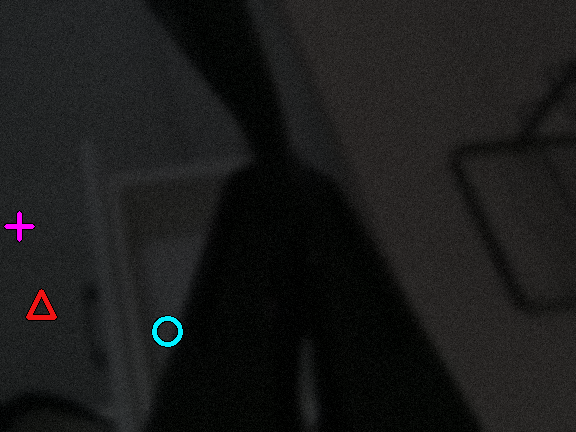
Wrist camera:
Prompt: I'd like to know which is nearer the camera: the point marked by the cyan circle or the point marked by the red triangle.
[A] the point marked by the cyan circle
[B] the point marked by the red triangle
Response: A

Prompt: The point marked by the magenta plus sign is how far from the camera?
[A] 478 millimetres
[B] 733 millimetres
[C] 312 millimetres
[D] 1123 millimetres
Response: D

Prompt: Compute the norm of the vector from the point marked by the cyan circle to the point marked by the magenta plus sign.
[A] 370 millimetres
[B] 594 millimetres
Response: B

